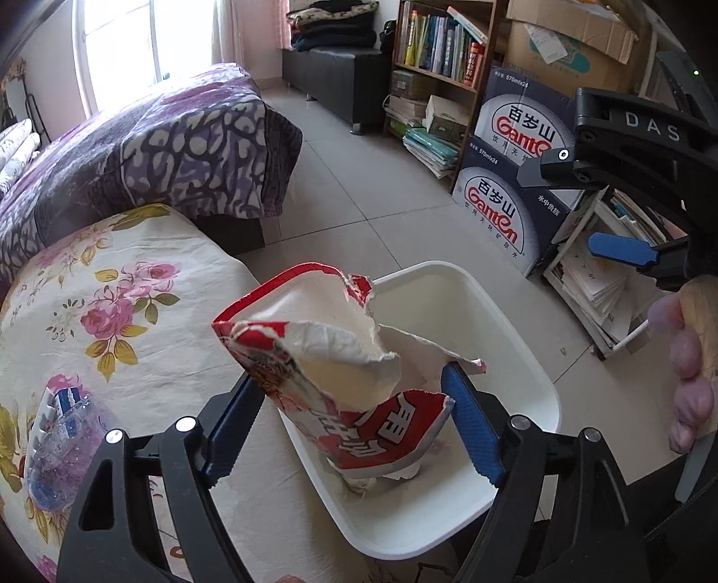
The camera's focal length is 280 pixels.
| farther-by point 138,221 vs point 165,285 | 6.9 centimeters |
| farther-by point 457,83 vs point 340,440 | 50.6 centimeters |
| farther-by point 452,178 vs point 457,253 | 12.0 centimeters |
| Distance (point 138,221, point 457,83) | 87.6 centimeters |
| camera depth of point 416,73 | 75.9 centimeters |
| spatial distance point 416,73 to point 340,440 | 113.0 centimeters |
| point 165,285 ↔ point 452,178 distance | 84.7 centimeters |
